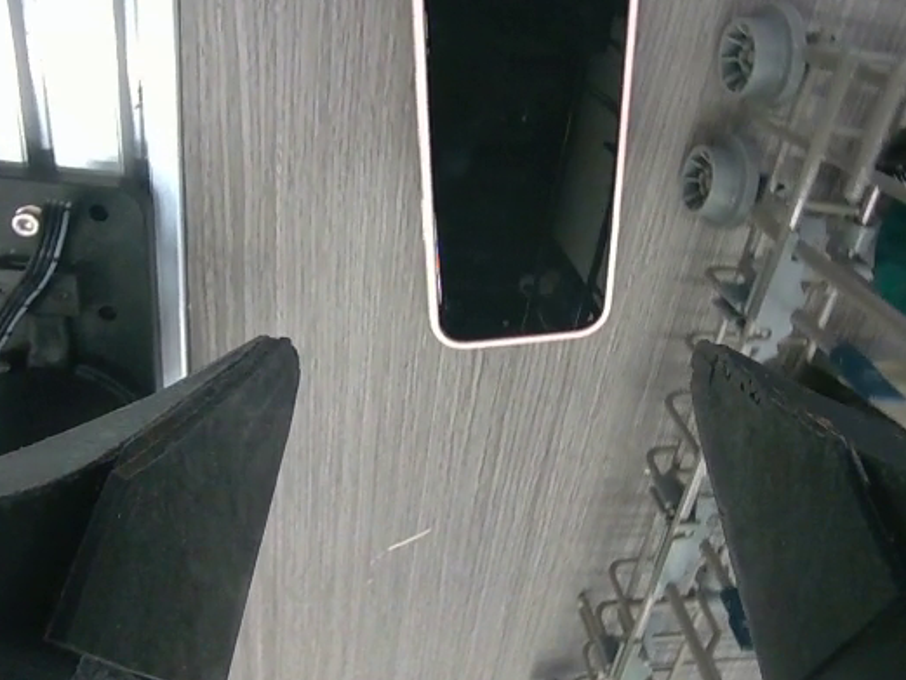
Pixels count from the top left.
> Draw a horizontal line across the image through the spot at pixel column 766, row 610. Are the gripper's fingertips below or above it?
above
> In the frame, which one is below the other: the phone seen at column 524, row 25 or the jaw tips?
the jaw tips
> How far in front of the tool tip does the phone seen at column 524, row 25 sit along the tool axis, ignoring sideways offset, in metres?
0.129
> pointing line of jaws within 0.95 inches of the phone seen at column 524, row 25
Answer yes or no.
yes
